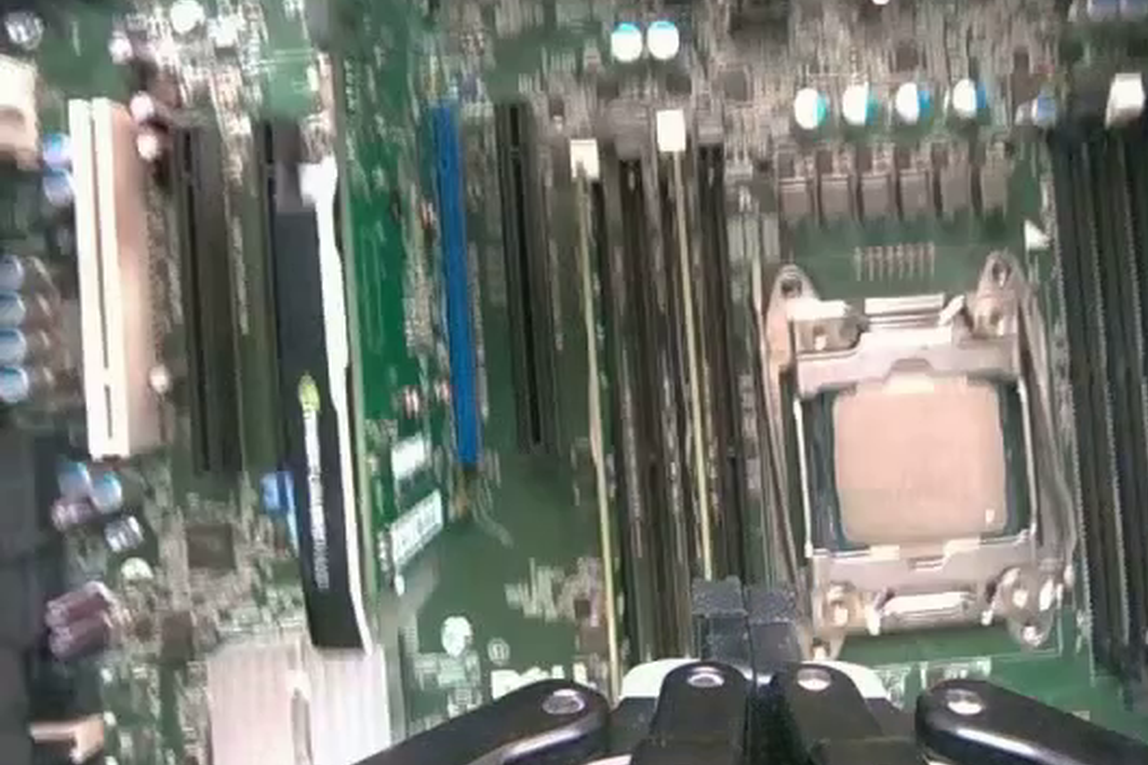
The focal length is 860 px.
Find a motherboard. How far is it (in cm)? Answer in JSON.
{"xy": [483, 301], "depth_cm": 21.7}
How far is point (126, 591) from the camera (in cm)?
21.0
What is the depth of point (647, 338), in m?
0.209
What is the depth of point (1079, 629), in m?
0.215
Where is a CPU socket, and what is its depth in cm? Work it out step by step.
Location: (915, 400)
Opposite edges: (900, 298), (947, 624)
Size in the image = √((947 - 900)² + (624 - 298)²) = 329 px
Real size ≈ 8.2 cm
Depth = focal length · real size / size in the image = 860 · 8.2 / 329 = 21.4 cm
